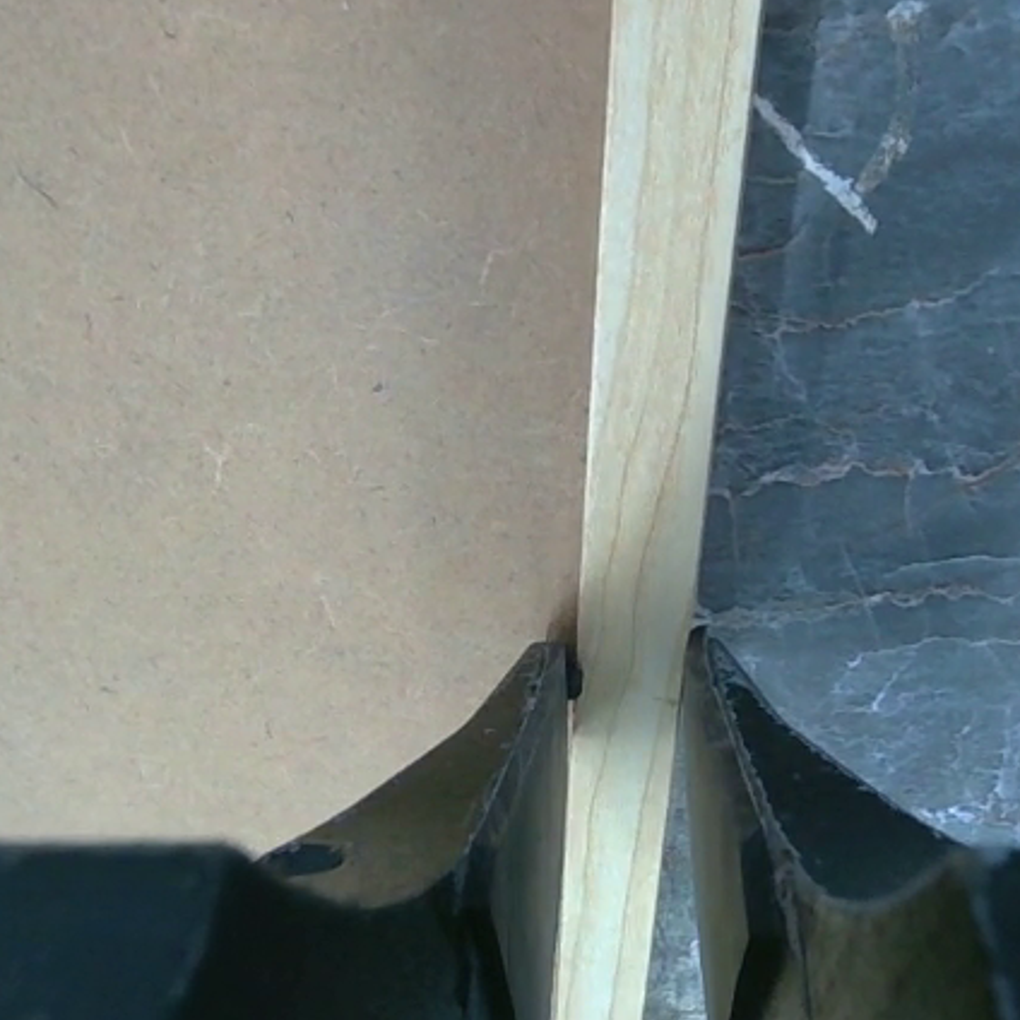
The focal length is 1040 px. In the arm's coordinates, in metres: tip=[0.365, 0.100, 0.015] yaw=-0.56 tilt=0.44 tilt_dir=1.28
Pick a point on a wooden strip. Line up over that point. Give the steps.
Wooden strip: at (645, 400)
Where the gripper would land: (625, 659)
Error right in the image ≈ 0.003 m
Error up in the image ≈ 0.038 m
Image right, in the arm's axes = (cos(yaw), sin(yaw)) = (cos(-0.56), sin(-0.56)) = (0.847, -0.531)
Image up, in the arm's axes = (-sin(yaw), cos(yaw)) = (0.531, 0.847)
Move = error right · image right + error up · image up = 0.003 · (0.847, -0.531) + 0.038 · (0.531, 0.847) = (0.023, 0.031) m
New position = tip + move = (0.365, 0.100) + (0.023, 0.031) = (0.388, 0.131) m
Distance to move = √(0.023² + 0.031²) = 0.039 m
Lined up before moving (within 0.02 m)? 0.039 ≥ 0.02, so no
